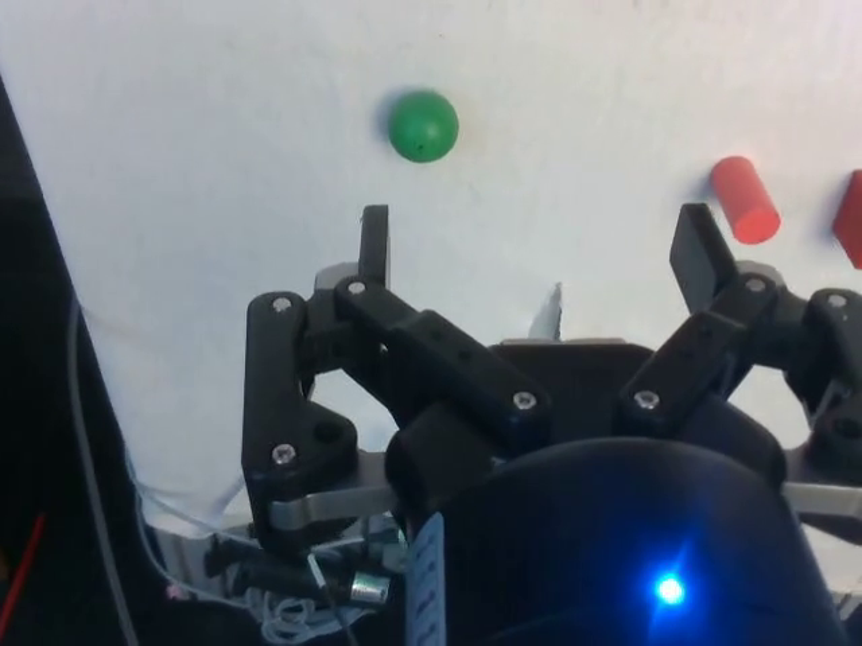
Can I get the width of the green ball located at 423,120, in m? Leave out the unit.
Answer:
0.04
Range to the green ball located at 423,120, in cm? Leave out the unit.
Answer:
49
